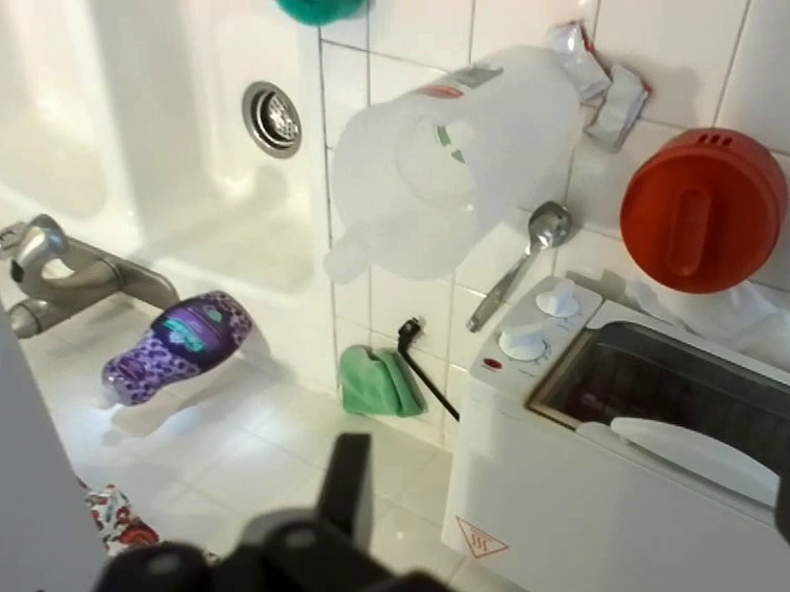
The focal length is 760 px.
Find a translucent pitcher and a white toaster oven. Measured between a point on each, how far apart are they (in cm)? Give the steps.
Translucent pitcher: pixel (497, 147), depth ≈ 54.7 cm
White toaster oven: pixel (581, 521), depth ≈ 64.2 cm
Gap across the image ≈ 29.6 cm
Depth gap = 64.2 − 54.7 = 9.5 cm
Straight-line distance = √(gap across the image² + depth gap²) = √(29.6² + 9.5²) = 31.1 cm
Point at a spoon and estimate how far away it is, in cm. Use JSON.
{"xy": [521, 262], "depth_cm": 77.6}
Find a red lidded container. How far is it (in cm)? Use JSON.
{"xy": [700, 210], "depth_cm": 57.9}
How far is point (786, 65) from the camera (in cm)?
56.4
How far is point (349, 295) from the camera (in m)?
0.943
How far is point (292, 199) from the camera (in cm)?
119.1
